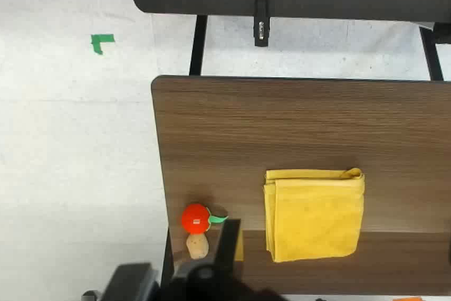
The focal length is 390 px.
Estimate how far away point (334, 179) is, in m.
0.676
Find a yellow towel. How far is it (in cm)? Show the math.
Pixel: (312, 197)
Edge pixels: (265, 216), (362, 214)
Span in pixels = √((362 − 265)² + (216 − 214)²) = 97 px
Real span ≈ 17.6 cm
Distance = focal length × real span ÷ span in pixels = 390 × 17.6 ÷ 97 = 70.8 cm
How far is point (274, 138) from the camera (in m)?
0.644
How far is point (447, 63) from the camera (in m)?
1.244
